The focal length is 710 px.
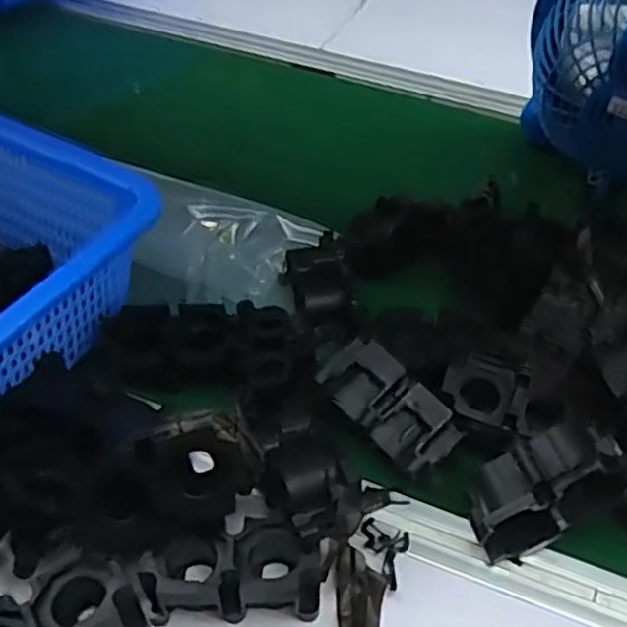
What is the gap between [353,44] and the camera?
3.111ft

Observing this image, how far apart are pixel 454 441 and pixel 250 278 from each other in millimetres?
250

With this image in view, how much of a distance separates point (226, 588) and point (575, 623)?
20.8cm

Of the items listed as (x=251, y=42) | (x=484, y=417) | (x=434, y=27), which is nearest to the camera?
(x=484, y=417)

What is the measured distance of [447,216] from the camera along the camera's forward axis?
0.652 m

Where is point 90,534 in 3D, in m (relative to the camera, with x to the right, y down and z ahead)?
(-0.128, 0.128, 0.414)

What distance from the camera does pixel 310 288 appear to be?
563mm

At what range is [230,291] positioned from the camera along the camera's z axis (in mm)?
619

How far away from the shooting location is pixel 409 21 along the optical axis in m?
0.974

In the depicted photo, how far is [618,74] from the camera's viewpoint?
0.579 m

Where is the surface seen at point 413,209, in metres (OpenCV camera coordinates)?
(0.088, -0.090, 0.618)

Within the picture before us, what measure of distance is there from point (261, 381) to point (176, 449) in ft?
0.308

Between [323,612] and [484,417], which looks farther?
[484,417]

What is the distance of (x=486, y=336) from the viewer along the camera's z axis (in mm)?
513

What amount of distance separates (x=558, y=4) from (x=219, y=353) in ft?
1.427

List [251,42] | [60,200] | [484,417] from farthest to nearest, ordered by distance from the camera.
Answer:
[251,42] → [60,200] → [484,417]

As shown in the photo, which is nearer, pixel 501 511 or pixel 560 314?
pixel 501 511

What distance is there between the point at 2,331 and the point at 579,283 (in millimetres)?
373

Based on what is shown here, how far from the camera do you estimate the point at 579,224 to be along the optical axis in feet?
1.679

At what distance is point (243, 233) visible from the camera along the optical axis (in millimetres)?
643

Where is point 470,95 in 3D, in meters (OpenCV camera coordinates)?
(0.188, -0.259, 0.849)

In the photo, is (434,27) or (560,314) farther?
(434,27)

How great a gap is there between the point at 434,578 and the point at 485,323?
0.626 ft
